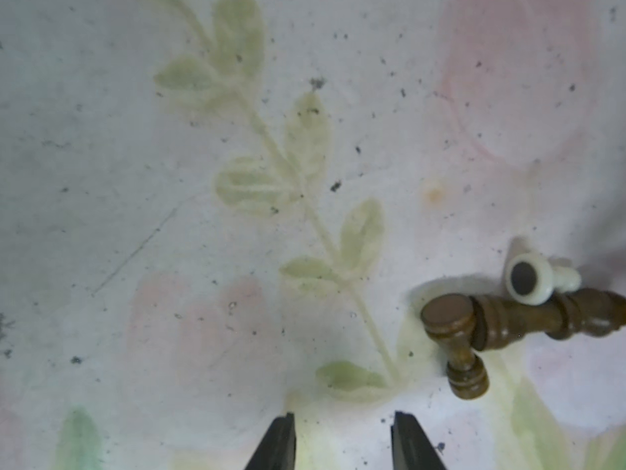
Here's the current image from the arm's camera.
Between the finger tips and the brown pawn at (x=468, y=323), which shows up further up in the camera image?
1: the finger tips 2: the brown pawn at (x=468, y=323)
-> 2
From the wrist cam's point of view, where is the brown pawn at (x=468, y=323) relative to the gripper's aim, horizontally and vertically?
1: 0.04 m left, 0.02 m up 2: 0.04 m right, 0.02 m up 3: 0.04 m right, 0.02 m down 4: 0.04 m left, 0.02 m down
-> 2
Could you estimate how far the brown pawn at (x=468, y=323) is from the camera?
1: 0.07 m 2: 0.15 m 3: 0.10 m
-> 3
